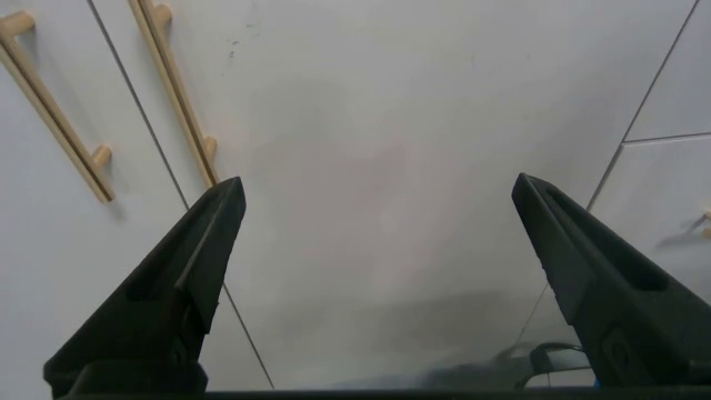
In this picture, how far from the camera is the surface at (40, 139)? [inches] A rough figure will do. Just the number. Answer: 11
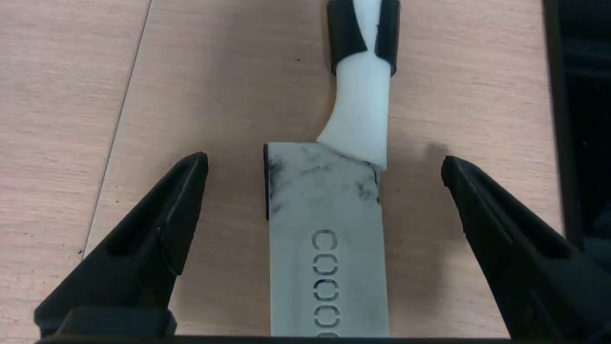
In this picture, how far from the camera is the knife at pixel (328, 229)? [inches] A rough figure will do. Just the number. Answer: 5
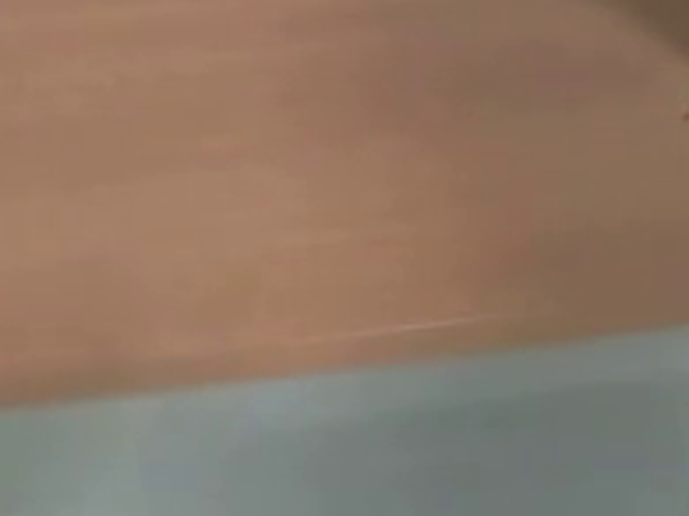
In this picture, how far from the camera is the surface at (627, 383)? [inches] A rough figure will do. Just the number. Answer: 17
